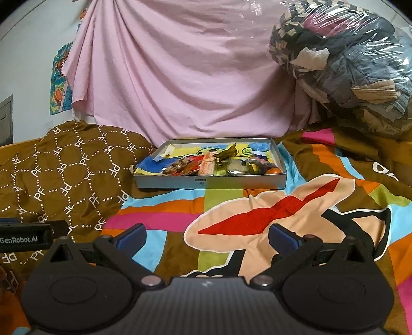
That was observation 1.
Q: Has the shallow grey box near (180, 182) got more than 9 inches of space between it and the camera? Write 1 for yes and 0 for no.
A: 1
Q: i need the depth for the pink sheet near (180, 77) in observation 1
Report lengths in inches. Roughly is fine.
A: ~24 inches
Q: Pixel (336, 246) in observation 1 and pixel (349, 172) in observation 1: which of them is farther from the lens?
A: pixel (349, 172) in observation 1
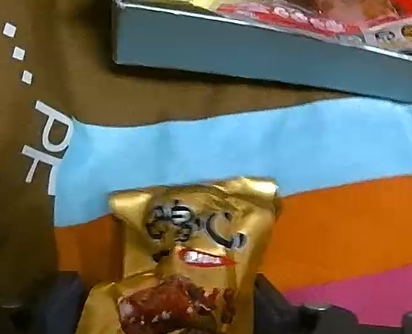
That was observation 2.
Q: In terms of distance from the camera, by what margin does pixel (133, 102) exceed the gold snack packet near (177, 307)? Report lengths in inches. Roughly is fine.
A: ~3 inches
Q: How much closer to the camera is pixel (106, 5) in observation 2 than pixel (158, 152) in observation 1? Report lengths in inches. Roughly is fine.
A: 14 inches
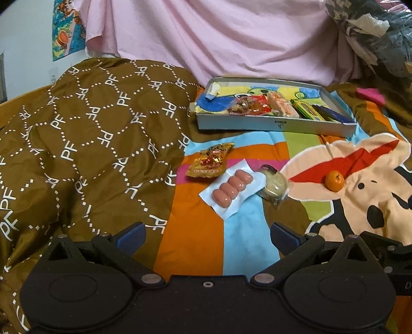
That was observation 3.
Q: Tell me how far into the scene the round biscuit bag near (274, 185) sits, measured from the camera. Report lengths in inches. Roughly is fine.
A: ~11 inches
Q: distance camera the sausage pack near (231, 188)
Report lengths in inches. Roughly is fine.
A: ~11 inches
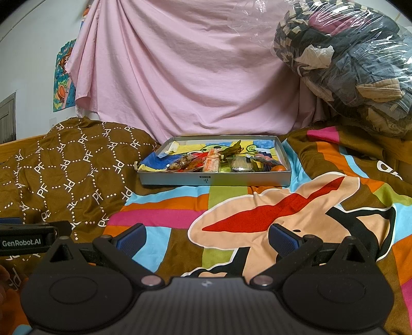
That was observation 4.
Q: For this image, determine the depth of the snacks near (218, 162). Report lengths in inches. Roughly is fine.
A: ~17 inches
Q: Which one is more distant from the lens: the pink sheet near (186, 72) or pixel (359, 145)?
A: the pink sheet near (186, 72)
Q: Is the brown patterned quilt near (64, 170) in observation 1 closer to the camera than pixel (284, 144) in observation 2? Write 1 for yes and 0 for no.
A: 0
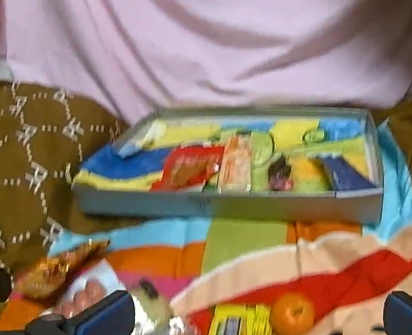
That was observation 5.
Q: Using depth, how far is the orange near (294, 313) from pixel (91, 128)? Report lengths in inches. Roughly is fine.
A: ~15 inches
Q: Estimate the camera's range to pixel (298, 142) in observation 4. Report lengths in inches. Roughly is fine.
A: ~18 inches
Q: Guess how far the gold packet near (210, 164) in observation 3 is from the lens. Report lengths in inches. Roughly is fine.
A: ~12 inches
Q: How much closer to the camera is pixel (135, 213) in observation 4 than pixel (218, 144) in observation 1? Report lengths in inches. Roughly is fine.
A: 10 inches
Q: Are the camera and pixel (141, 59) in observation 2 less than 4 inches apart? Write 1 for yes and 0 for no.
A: 0
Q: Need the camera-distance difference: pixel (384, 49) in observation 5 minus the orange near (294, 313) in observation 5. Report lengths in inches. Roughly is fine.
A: ~12 inches
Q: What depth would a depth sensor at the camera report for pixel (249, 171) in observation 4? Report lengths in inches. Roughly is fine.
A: ~15 inches
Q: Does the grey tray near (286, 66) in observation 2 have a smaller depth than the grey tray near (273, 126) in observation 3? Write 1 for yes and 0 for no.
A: 1
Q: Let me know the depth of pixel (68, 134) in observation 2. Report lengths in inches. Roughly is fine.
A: ~7 inches
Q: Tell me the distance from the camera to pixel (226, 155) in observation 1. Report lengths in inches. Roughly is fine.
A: ~19 inches
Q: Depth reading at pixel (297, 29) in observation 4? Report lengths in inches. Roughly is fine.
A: ~13 inches
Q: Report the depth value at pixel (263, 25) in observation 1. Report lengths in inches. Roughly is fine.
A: ~19 inches
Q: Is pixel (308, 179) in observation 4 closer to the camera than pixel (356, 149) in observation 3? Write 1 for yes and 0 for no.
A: 0
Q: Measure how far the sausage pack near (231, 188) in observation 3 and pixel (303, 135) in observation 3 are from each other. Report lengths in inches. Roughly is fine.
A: ~8 inches
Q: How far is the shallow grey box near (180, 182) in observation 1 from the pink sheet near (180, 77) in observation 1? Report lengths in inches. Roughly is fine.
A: ~16 inches
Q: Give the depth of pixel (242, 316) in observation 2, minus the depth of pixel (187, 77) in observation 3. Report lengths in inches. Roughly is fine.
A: -12 inches
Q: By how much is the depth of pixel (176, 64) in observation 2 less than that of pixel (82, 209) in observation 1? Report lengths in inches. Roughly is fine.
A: 5 inches
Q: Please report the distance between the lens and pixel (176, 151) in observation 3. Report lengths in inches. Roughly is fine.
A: ~14 inches
